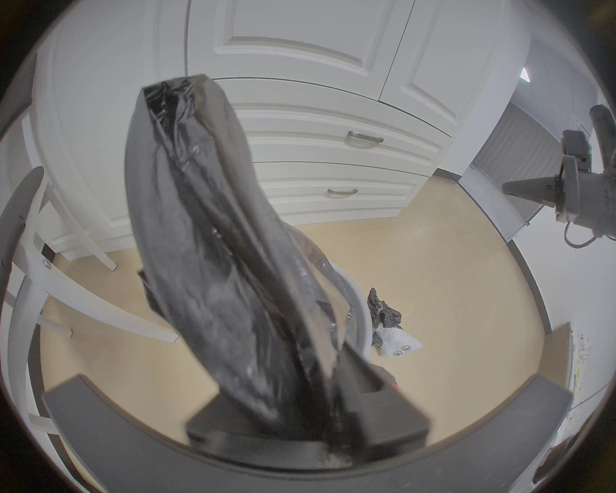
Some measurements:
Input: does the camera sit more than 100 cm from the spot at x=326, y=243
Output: No
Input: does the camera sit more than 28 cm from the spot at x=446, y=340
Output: Yes
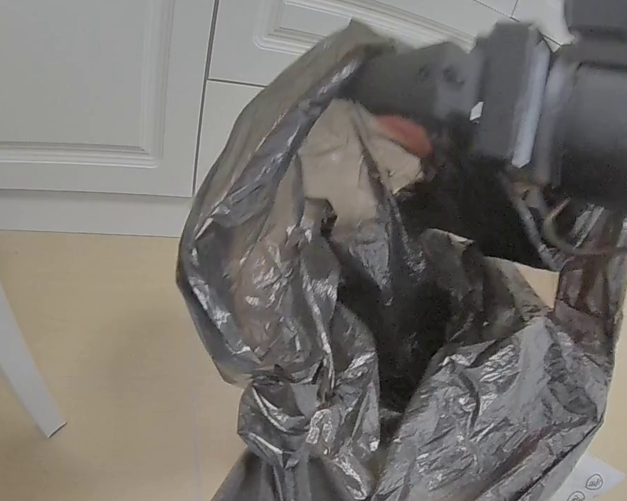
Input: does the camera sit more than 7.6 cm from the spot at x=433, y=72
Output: Yes
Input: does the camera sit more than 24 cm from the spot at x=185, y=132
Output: Yes
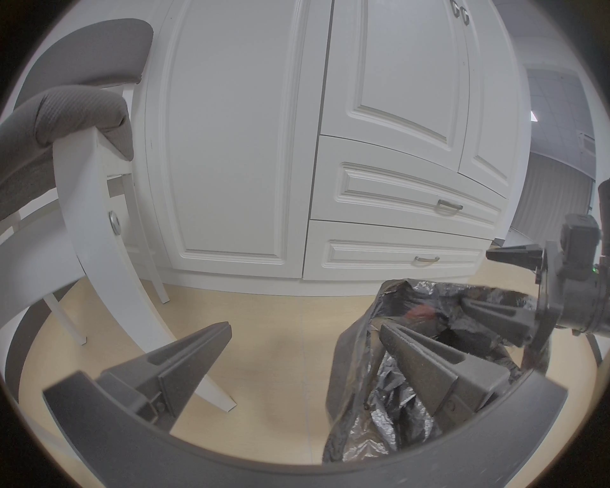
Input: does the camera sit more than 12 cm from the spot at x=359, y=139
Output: Yes
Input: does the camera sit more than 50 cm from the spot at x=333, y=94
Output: No
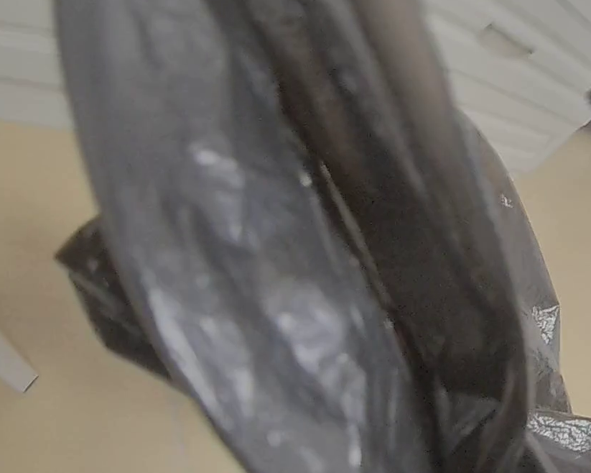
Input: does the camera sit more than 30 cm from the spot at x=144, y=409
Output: Yes
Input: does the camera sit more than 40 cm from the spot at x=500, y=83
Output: Yes
